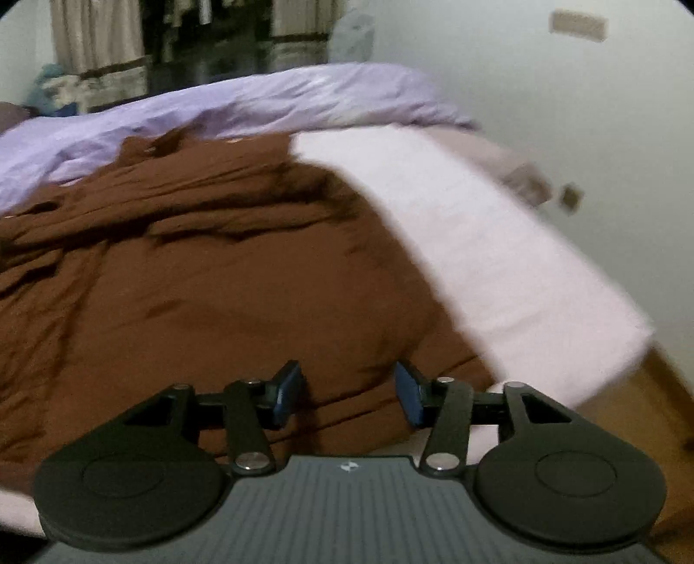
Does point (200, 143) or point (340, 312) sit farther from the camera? point (200, 143)
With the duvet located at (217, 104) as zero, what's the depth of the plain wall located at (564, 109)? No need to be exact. about 0.26m
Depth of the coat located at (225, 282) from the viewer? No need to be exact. about 0.23m
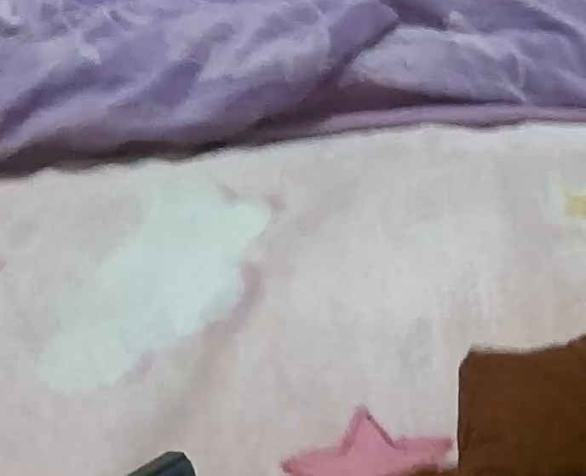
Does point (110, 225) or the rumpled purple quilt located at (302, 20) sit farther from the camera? the rumpled purple quilt located at (302, 20)
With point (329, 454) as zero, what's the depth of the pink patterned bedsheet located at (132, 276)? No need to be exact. about 0.09m
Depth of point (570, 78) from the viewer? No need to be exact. about 0.39m
